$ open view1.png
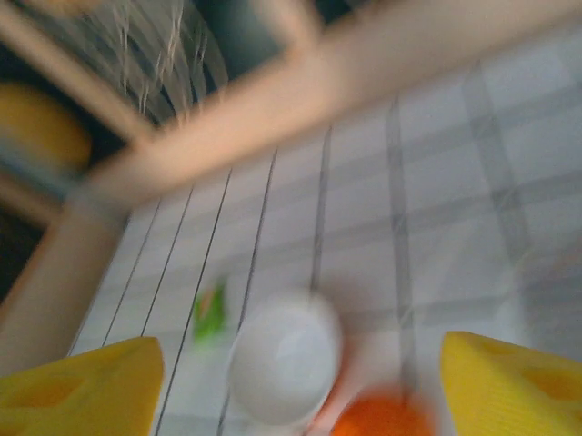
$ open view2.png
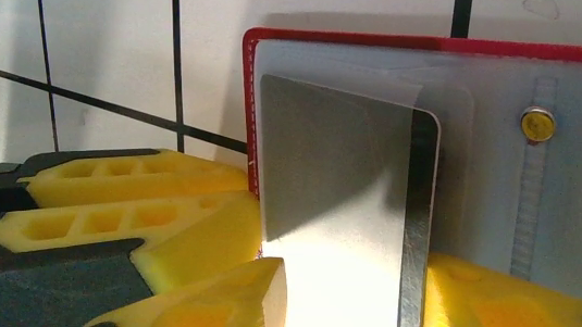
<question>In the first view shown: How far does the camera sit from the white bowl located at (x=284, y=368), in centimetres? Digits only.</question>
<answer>34.6</answer>
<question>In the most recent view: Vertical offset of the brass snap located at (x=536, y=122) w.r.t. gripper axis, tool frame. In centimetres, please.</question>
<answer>3.3 up</answer>
